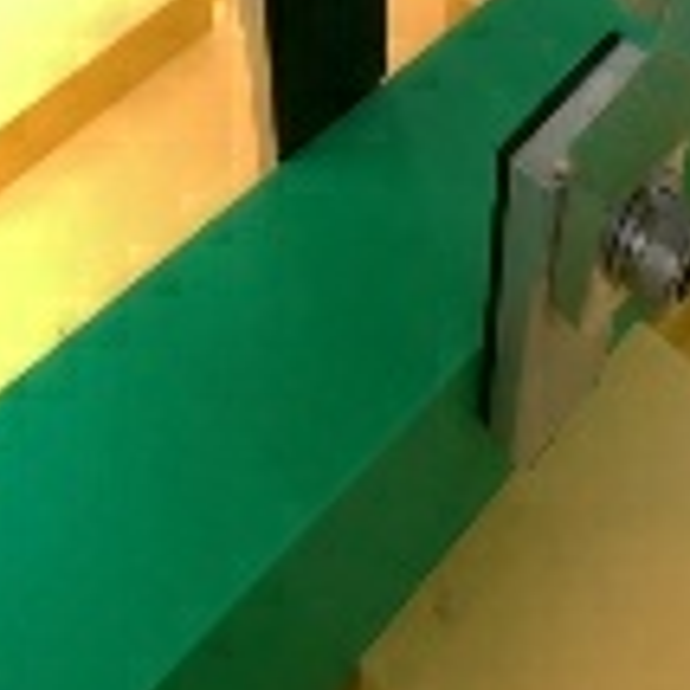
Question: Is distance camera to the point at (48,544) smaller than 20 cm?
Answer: yes

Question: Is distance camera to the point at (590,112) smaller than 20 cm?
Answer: yes

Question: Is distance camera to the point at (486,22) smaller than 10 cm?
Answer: no

